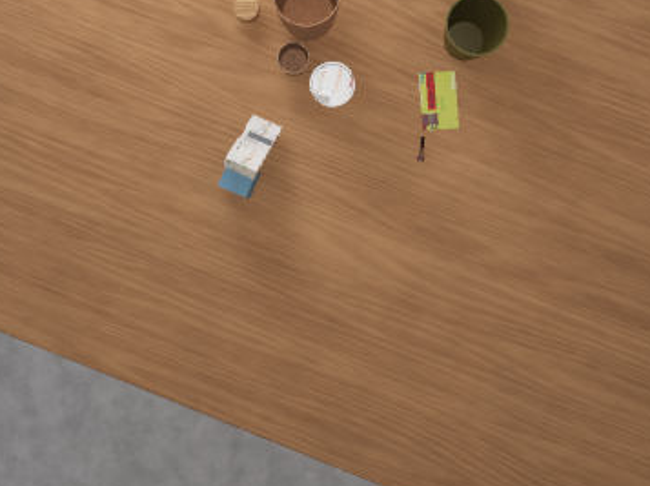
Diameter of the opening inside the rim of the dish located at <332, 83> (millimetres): 61 mm
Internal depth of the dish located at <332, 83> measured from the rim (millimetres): 8 mm
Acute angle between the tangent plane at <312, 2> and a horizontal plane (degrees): 1°
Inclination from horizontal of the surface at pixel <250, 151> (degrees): 47°
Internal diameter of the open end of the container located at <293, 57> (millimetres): 43 mm
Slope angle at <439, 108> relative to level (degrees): 0°
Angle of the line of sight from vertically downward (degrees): 3°
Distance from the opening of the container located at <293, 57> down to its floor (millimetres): 31 mm
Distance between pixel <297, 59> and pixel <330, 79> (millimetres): 57 mm
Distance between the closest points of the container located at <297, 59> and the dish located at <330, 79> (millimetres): 11 mm
